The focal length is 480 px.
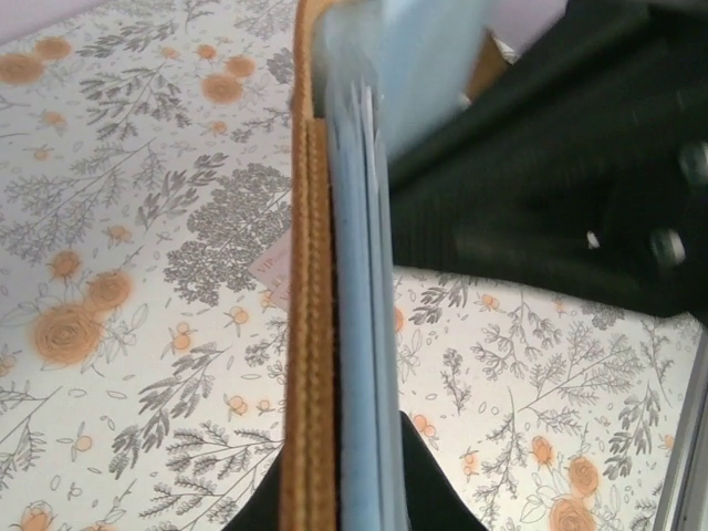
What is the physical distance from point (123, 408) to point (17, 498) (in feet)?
0.24

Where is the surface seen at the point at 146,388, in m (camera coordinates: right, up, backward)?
(-0.145, -0.086, -0.330)

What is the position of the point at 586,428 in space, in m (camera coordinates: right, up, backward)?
(0.200, -0.140, -0.412)

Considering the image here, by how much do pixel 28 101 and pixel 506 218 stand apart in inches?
17.99

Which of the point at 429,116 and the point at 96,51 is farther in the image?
the point at 96,51

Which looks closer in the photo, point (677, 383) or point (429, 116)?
point (429, 116)

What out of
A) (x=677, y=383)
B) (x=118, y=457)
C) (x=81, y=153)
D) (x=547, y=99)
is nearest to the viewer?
(x=547, y=99)

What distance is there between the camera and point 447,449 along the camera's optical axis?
1.212 ft

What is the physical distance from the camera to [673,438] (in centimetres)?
43.2

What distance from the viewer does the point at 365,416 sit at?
2.62 inches

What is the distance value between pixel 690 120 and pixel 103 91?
1.569 ft

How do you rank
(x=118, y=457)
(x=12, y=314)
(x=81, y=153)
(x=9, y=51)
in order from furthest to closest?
(x=9, y=51)
(x=81, y=153)
(x=12, y=314)
(x=118, y=457)

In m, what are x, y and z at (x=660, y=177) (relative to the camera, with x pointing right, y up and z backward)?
(0.067, 0.019, -0.104)

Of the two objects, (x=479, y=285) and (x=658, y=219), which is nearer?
(x=658, y=219)

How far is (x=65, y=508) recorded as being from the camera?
28.6 centimetres

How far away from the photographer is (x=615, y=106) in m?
0.09

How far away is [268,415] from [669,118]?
31.3cm

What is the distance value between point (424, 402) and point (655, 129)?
32.1 centimetres

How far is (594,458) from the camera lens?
40.1cm

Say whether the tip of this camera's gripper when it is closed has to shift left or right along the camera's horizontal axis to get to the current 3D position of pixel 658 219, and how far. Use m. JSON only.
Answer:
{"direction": "right", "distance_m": 0.069}

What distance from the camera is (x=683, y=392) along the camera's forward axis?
460 millimetres

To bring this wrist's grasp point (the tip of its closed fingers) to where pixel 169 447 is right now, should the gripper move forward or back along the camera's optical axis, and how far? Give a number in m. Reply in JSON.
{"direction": "forward", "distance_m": 0.222}

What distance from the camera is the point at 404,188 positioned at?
111 mm

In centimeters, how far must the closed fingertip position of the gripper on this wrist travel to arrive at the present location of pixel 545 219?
7.1

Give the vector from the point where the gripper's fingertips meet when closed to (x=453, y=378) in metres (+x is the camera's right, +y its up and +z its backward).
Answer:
(0.082, -0.060, -0.304)

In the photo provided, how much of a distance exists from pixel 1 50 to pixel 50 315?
0.27m

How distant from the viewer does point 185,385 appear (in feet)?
1.11
